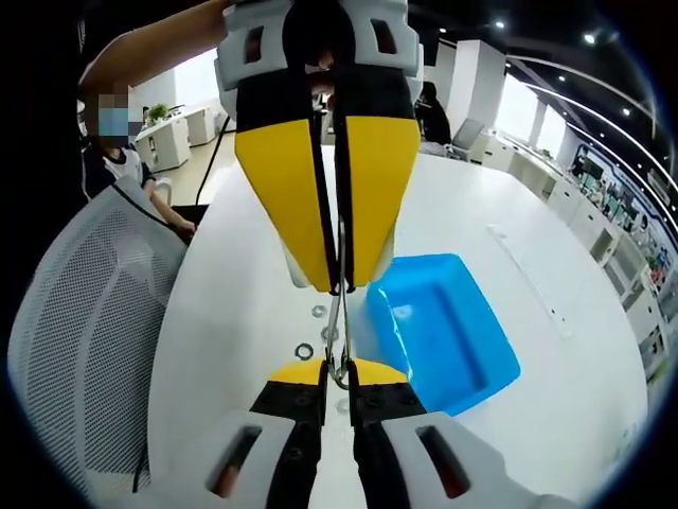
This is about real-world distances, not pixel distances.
point 405,308 distance from point 260,211: 0.285 meters
point 352,304 camera range: 0.253 meters
direct distance point 248,217–point 211,120: 4.157 meters
estimated 3D distance, point 352,304 to point 428,182: 0.426 meters
point 260,211 camera distance: 0.370 meters
nearer item, point 248,217 vs point 428,182: Point 248,217
sensor-to-point 485,144 distance: 2.363 meters
range to point 405,308: 0.251 meters
